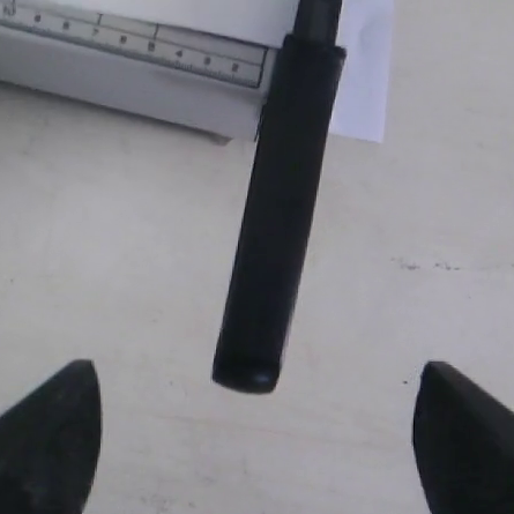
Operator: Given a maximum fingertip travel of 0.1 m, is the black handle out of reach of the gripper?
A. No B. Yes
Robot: A.
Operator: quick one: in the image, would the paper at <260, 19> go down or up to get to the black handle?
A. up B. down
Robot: B.
